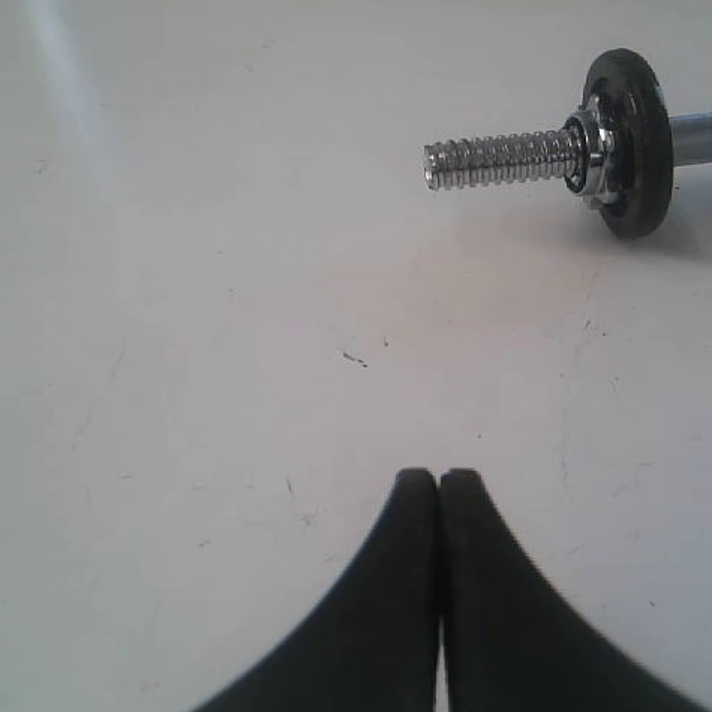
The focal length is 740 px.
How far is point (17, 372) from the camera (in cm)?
32.7
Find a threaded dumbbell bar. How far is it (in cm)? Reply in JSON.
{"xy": [616, 150], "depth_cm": 35.5}
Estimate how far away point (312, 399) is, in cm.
31.4
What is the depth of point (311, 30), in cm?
60.2
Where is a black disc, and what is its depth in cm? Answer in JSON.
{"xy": [624, 81], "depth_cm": 34.8}
